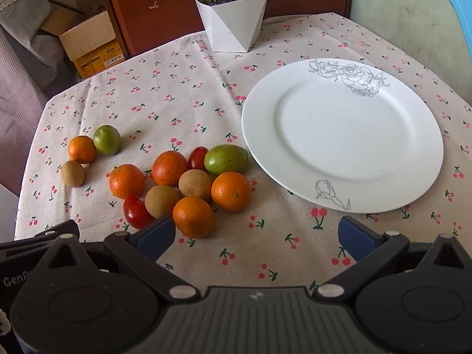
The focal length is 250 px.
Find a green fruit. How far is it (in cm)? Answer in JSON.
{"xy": [222, 158], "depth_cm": 19.5}
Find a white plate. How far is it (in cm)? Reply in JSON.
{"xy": [339, 132], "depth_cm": 22.9}
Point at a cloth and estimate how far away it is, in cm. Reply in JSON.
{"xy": [179, 96], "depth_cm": 28.2}
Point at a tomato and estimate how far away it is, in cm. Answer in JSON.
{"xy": [134, 209], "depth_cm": 17.8}
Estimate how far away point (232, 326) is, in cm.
4.5
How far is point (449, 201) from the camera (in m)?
0.178
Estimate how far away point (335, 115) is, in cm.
24.3
